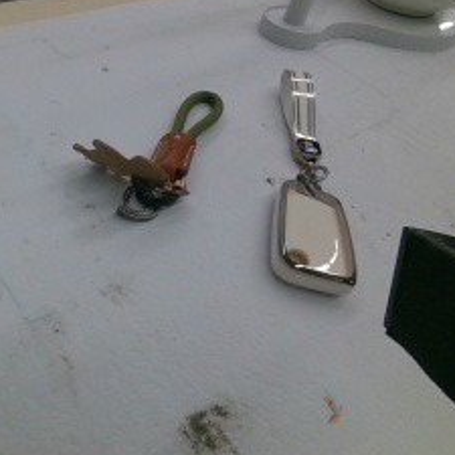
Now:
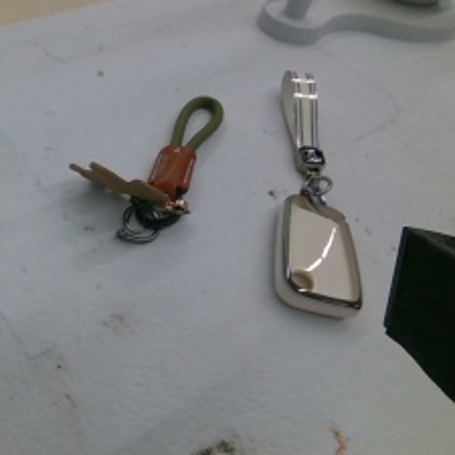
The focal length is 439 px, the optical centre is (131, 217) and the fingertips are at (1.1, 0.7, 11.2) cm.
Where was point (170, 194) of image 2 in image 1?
[170, 174]
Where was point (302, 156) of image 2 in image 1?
[299, 147]
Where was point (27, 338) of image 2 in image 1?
[26, 304]
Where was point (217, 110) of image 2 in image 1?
[217, 103]
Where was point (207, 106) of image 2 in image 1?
[207, 100]
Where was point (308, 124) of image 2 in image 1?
[305, 119]
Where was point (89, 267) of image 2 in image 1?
[90, 241]
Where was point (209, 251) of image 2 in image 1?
[207, 231]
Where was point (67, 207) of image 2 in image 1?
[70, 186]
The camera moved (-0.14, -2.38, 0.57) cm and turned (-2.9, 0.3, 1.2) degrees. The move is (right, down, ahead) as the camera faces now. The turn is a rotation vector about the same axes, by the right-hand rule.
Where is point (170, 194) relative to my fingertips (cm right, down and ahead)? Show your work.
In image 1: (170, 174)
Lens distortion: small
With the camera's turn undone = (170, 174) rotated by (2.9, -0.3, -1.2) degrees = (167, 151)
Parallax in y = 151 - 194 = -43 px
Pixels from centre = 151 - 217 = -66 px
Depth = (focal length * move down - pixels from centre * move ahead) / parallax = (439 * (-2.38) - (-66) * 0.57) / (-43) = (-1044.82 - (-37.62)) / (-43) = -1007.2 / (-43) = 23.4 cm
Right of the camera = (x - centre x) * depth / focal length = (170 - 131) * 23.4 / 439 = 2.1 cm
Down from the camera = (y - centre y) * depth / focal length = (194 - 217) * 23.4 / 439 = -1.2 cm
Offset = (right, down, depth) - fingertips = (2.1, -1.2, 23.4) - (1.1, 0.7, 11.2) = (1.0, -1.9, 12.2) cm
Between the fingers? no
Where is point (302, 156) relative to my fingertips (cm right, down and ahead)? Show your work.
In image 1: (299, 147)
Lens distortion: small
With the camera's turn undone = (299, 147) rotated by (2.9, -0.3, -1.2) degrees = (296, 121)
Parallax in y = 121 - 156 = -35 px
Pixels from centre = 121 - 217 = -96 px
Depth = (focal length * move down - pixels from centre * move ahead) / parallax = (439 * (-2.38) - (-96) * 0.57) / (-35) = (-1044.82 - (-54.72)) / (-35) = -990.1 / (-35) = 28.3 cm
Right of the camera = (x - centre x) * depth / focal length = (302 - 131) * 28.3 / 439 = 11.0 cm
Down from the camera = (y - centre y) * depth / focal length = (156 - 217) * 28.3 / 439 = -3.9 cm
Offset = (right, down, depth) - fingertips = (11.0, -3.9, 28.3) - (1.1, 0.7, 11.2) = (9.9, -4.6, 17.1) cm
Between the fingers? no
